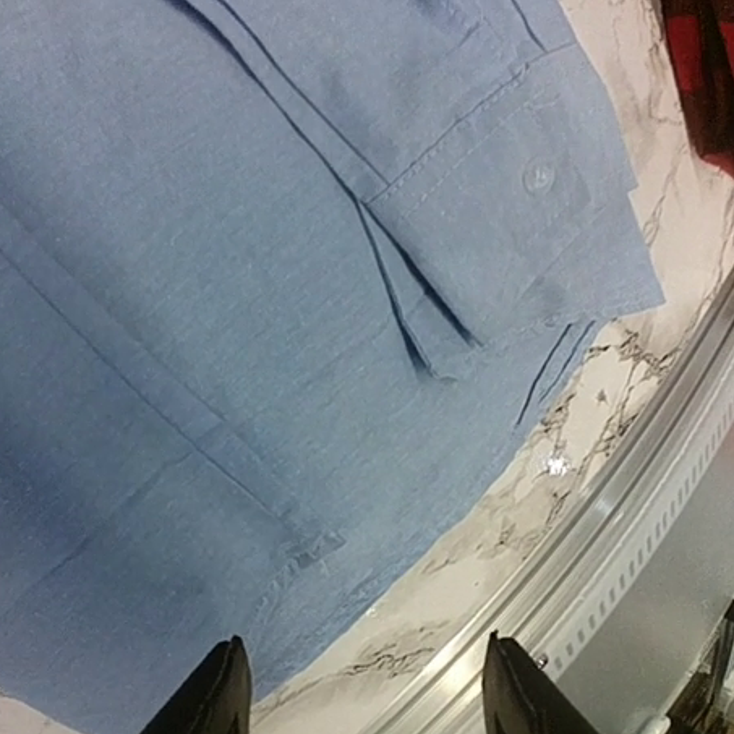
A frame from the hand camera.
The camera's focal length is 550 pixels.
Operator: Should the robot move its gripper left or right to get away from the blue cloth at (216, 292)?
Robot: right
Operator: Advancing 7.5 cm: do the gripper fingertips stop short of the blue cloth at (216, 292)? Yes or no?
Robot: no
